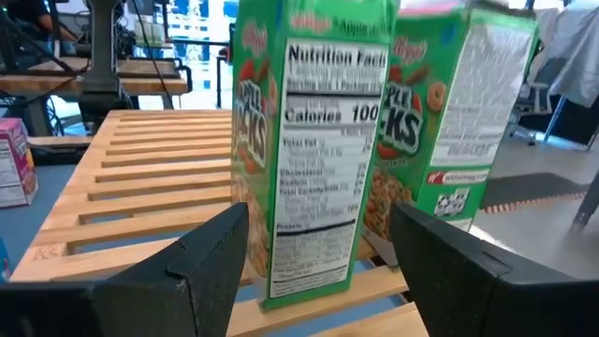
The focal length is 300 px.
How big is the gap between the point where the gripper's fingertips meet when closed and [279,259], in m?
0.029

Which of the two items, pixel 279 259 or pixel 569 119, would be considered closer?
pixel 279 259

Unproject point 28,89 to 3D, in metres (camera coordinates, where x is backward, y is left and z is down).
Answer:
(-1.322, 1.180, -0.335)

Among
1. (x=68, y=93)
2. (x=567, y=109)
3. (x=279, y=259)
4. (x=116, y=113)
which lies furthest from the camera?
(x=567, y=109)

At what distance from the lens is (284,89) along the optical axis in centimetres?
9.5

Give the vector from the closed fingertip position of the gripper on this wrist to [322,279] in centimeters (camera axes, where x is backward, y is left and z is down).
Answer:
(-2.8, -0.1, 3.3)

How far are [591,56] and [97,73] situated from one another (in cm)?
421.5

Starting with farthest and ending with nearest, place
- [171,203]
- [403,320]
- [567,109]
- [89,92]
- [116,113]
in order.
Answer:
[567,109], [89,92], [116,113], [171,203], [403,320]

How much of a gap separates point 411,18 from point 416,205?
0.091 m

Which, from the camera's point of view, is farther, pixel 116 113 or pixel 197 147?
pixel 116 113

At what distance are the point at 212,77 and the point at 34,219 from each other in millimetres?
3918

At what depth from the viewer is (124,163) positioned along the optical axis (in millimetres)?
266

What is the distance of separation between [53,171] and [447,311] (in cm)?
73.3

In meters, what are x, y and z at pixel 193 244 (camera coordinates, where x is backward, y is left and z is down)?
(-0.073, 0.025, 0.019)

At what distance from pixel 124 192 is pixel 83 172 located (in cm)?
4.7

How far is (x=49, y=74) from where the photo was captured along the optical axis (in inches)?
55.77

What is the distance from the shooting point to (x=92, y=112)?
0.592 m

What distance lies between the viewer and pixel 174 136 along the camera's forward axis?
33.8 cm

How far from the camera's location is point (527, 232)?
2.132 metres

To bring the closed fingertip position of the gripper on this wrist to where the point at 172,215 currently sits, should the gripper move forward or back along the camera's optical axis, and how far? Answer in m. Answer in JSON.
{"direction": "forward", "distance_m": 0.084}

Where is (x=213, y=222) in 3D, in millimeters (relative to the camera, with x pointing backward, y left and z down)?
(-87, 24, 16)

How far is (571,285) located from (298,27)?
0.085 metres

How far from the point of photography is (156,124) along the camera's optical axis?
0.377 m

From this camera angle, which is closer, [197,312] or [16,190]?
[197,312]

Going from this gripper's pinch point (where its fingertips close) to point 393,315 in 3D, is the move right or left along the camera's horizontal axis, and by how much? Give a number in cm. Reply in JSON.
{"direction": "right", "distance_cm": 3.9}

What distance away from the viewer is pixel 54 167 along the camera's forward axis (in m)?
0.612

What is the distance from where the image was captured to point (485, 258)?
6.8cm
